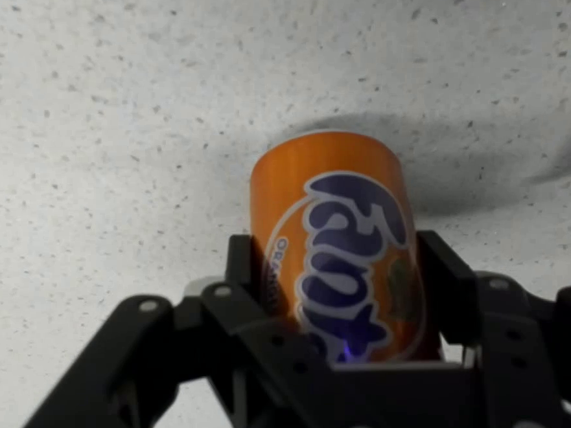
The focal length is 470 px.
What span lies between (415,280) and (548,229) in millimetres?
118

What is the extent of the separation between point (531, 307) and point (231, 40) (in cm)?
11.2

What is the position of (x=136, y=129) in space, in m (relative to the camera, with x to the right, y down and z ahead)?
(-0.055, -0.031, 0.171)

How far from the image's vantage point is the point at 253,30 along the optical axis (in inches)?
5.78

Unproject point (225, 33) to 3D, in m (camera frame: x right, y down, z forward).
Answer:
(-0.019, -0.057, 0.147)

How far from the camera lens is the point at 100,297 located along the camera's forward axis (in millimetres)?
251

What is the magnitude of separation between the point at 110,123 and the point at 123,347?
0.322 ft

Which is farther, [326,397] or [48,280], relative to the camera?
[48,280]

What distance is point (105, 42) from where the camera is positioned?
5.75 inches

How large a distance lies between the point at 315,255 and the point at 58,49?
10.5 centimetres

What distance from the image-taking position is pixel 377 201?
0.15m

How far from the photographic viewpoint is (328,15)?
0.476ft

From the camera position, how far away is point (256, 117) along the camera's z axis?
17.1 cm

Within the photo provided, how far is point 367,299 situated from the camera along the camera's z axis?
0.423ft

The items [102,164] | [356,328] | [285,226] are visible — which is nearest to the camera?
[356,328]

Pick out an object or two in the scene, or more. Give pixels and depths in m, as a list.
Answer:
- can [328,193]: 0.146 m

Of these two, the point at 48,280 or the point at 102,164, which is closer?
the point at 102,164

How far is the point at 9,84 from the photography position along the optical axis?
0.506ft
